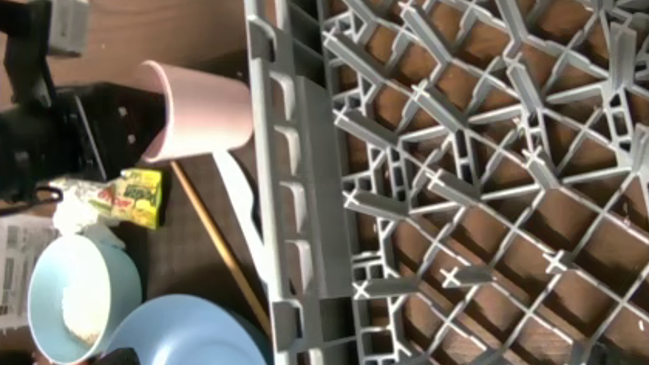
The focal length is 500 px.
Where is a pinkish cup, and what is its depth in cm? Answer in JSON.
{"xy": [209, 104], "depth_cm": 39.4}
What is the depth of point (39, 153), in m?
0.318
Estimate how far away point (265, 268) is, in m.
0.418
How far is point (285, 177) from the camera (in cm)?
33.2
